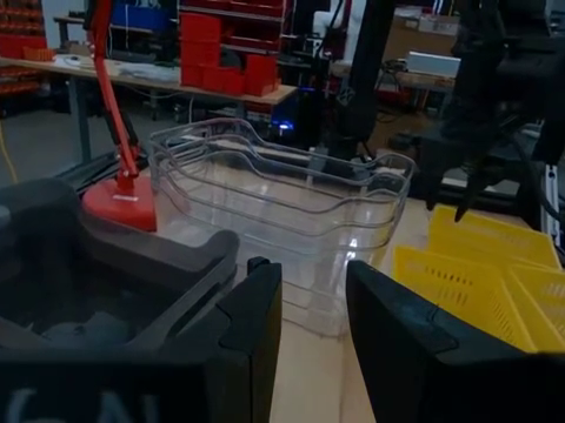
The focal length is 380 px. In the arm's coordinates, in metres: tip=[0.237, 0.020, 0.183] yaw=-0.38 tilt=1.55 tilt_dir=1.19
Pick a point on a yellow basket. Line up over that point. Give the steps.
Yellow basket: at (459, 283)
Where the gripper would land: below the picture
Error right in the picture ≈ 0.208 m
Error up in the picture ≈ 0.281 m
Picture right, in the arm's axes = (cos(yaw), sin(yaw)) = (cos(-0.38), sin(-0.38)) = (0.929, -0.371)
Picture up, in the arm's axes = (-sin(yaw), cos(yaw)) = (0.371, 0.929)
Move = error right × picture right + error up × picture up = 0.208 × (0.929, -0.371) + 0.281 × (0.371, 0.929) = (0.297, 0.184) m
Goal = tip + move = (0.237, 0.020) + (0.297, 0.184) = (0.534, 0.204) m
Distance to move = √(0.297² + 0.184²) = 0.349 m
Lined up before moving (within 0.02 m)? 0.349 ≥ 0.02, so no
